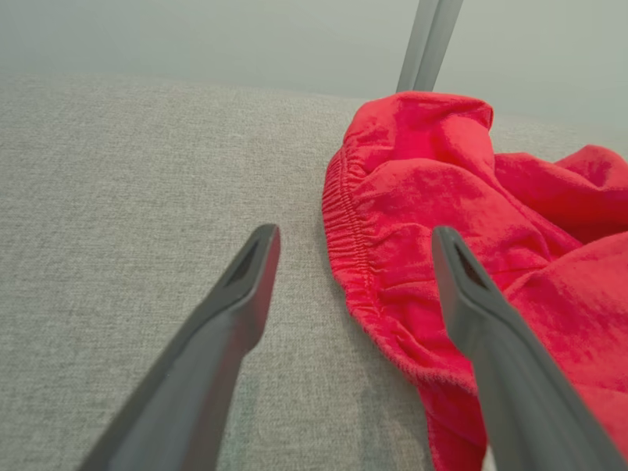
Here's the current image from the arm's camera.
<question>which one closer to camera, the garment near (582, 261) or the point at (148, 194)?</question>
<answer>garment near (582, 261)</answer>
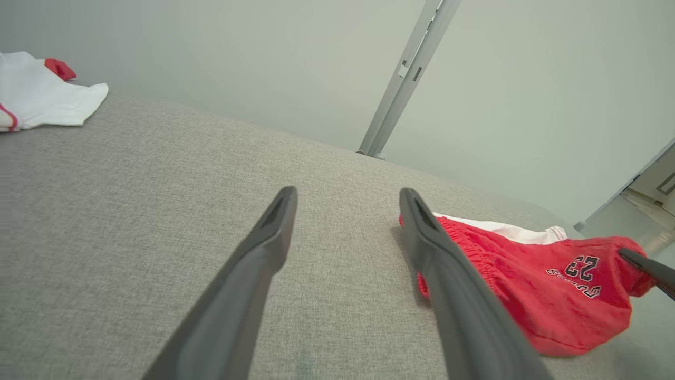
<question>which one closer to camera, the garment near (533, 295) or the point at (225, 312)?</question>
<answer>point at (225, 312)</answer>
